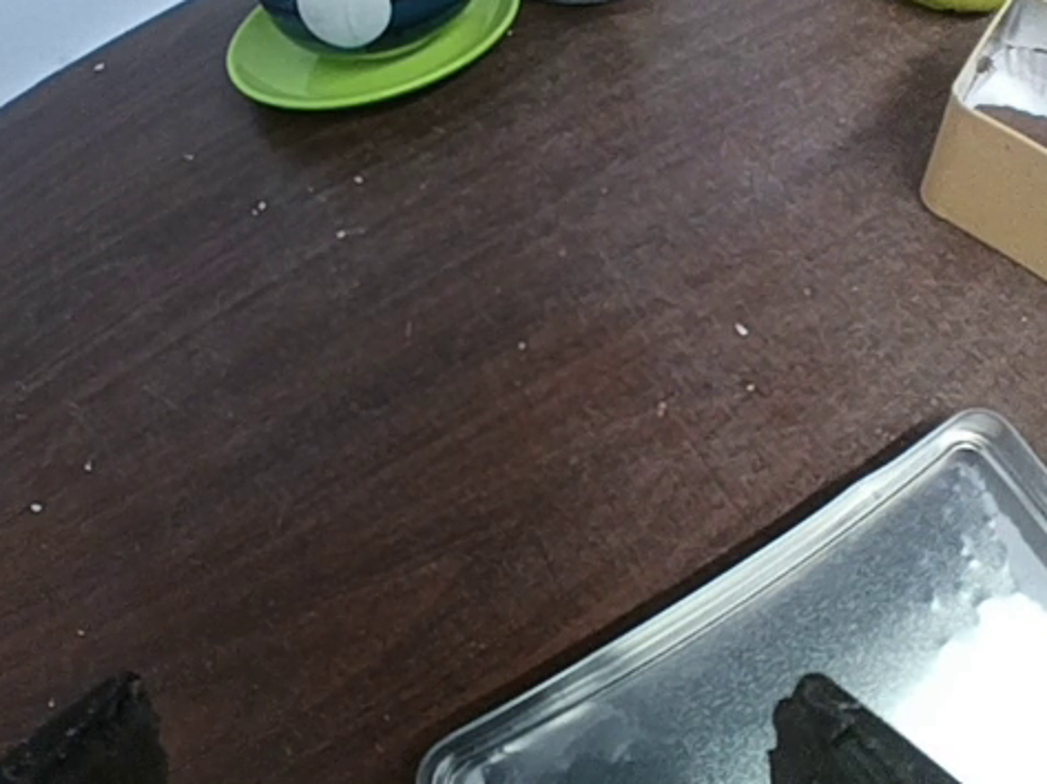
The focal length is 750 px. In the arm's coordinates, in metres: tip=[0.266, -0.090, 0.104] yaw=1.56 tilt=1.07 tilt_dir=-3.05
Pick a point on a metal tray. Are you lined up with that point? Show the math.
Metal tray: pixel (950, 590)
Where the gripper would land if it went straight down: (538, 767)
Gap right in the image ≈ 0.117 m
Gap up in the image ≈ 0.032 m
Image right, in the arm's axes = (cos(yaw), sin(yaw)) = (cos(1.56), sin(1.56)) = (0.011, 1.000)
Image up, in the arm's axes = (-sin(yaw), cos(yaw)) = (-1.000, 0.011)
Move = gap right · image right + gap up · image up = 0.117 · (0.011, 1.000) + 0.032 · (-1.000, 0.011) = (-0.031, 0.117) m
Goal = tip + move = (0.266, -0.090) + (-0.031, 0.117) = (0.235, 0.027) m
Length of the move = √((-0.031)² + 0.117²) = 0.121 m
Lined up (within 0.02 m)? 0.121 ≥ 0.02, so no
